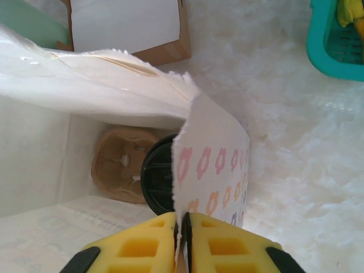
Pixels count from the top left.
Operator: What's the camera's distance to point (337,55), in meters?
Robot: Its depth is about 0.281 m.
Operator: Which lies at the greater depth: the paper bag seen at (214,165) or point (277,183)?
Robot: The more distant is point (277,183).
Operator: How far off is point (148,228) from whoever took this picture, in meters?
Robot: Around 0.075 m.
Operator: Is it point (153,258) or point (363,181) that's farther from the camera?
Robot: My answer is point (363,181).
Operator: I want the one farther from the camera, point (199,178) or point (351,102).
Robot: Point (351,102) is further away.
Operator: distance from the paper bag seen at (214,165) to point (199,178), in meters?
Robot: 0.022 m
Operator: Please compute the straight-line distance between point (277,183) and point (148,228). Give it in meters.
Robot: 0.265 m
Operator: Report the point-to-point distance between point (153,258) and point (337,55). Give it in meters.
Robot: My estimate is 0.332 m.
